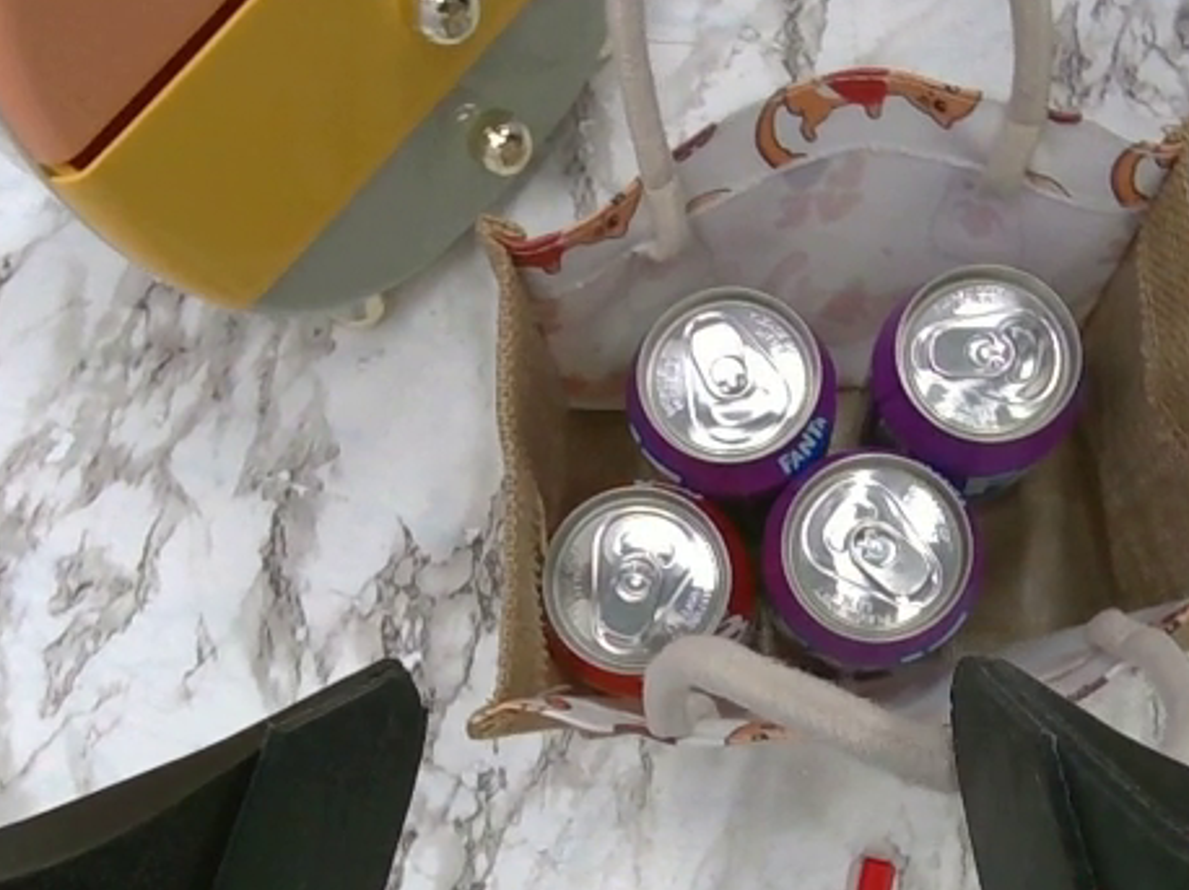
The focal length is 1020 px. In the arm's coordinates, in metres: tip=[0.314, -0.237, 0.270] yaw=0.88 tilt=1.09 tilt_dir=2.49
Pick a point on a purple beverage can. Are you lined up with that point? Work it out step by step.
Purple beverage can: pixel (974, 372)
Spot straight below the gripper: (757, 738)
Gap right in the picture ≈ 0.069 m
Gap up in the picture ≈ 0.101 m
Picture right, in the arm's axes = (cos(yaw), sin(yaw)) = (cos(0.88), sin(0.88)) = (0.637, 0.771)
Picture up, in the arm's axes = (-sin(yaw), cos(yaw)) = (-0.771, 0.637)
Move = gap right × picture right + gap up × picture up = 0.069 × (0.637, 0.771) + 0.101 × (-0.771, 0.637) = (-0.034, 0.118) m
New position = tip + move = (0.314, -0.237) + (-0.034, 0.118) = (0.280, -0.119) m
Length of the move = √((-0.034)² + 0.118²) = 0.123 m
Lined up (within 0.02 m)? 0.123 ≥ 0.02, so no
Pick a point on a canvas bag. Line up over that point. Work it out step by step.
Canvas bag: pixel (870, 180)
Spot straight below the gripper: (757, 738)
Gap right in the picture ≈ 0.042 m
Gap up in the picture ≈ 0.169 m
Picture right, in the arm's axes = (cos(yaw), sin(yaw)) = (cos(0.88), sin(0.88)) = (0.637, 0.771)
Picture up, in the arm's axes = (-sin(yaw), cos(yaw)) = (-0.771, 0.637)
Move = gap right × picture right + gap up × picture up = 0.042 × (0.637, 0.771) + 0.169 × (-0.771, 0.637) = (-0.104, 0.140) m
New position = tip + move = (0.314, -0.237) + (-0.104, 0.140) = (0.210, -0.097) m
Length of the move = √((-0.104)² + 0.140²) = 0.174 m
Lined up before moving (within 0.02 m)? 0.174 ≥ 0.02, so no
